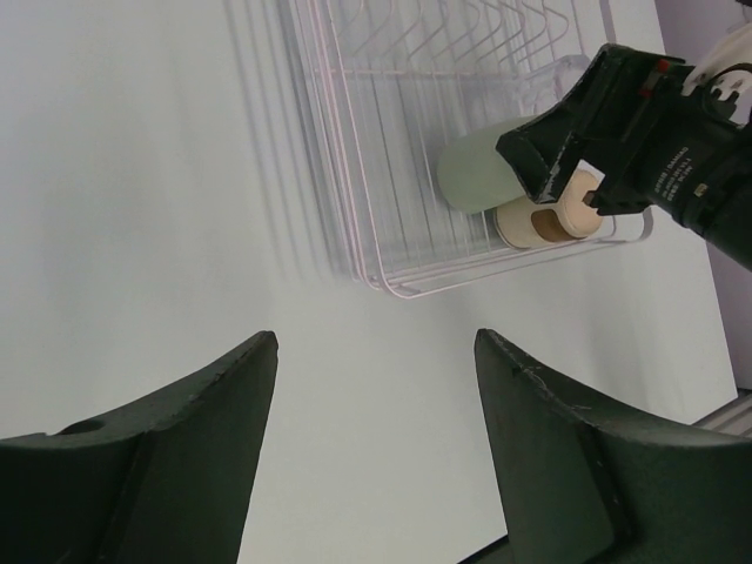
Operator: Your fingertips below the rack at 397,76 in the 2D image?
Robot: yes
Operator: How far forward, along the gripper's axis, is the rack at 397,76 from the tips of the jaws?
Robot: approx. 37.7 cm
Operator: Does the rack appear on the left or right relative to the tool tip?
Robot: right
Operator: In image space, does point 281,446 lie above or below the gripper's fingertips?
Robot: below
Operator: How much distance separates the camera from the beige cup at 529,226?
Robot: approx. 45.3 cm
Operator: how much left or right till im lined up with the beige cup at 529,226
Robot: 15.0 cm right
